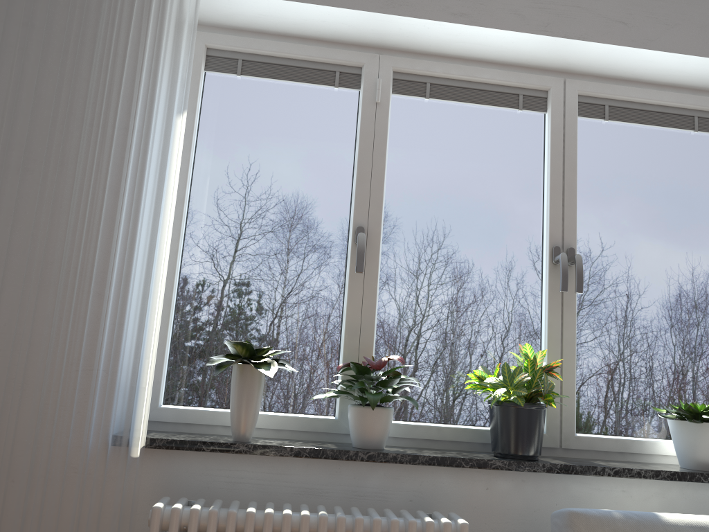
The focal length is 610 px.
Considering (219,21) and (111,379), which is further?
(219,21)

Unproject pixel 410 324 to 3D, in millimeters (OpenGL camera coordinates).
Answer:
(206, -177, -2273)

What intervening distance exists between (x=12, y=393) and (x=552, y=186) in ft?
6.51

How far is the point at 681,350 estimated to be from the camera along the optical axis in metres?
2.38

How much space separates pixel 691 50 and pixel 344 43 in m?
1.31

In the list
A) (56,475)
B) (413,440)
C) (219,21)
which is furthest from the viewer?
(219,21)

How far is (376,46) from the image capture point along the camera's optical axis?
2409mm

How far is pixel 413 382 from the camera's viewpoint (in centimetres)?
224

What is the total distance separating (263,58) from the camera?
2.37 metres

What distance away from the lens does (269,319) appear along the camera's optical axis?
2.22m

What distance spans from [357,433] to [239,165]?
1.08m

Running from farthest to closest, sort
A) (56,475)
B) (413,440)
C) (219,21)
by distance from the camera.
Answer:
(219,21) > (413,440) > (56,475)

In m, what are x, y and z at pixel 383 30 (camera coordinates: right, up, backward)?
(0.11, 0.92, -2.30)

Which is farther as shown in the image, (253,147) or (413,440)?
(253,147)

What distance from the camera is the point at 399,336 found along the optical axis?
2260mm

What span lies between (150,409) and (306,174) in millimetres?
1007

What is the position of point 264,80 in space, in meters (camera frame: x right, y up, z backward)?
(-0.35, 0.76, -2.37)

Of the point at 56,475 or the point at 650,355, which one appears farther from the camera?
the point at 650,355

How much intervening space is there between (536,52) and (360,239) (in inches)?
40.0

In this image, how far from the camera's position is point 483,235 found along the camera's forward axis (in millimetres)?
2365

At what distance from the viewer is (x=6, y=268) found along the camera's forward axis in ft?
5.95

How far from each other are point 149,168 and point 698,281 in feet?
6.90

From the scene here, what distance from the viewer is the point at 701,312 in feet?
7.92
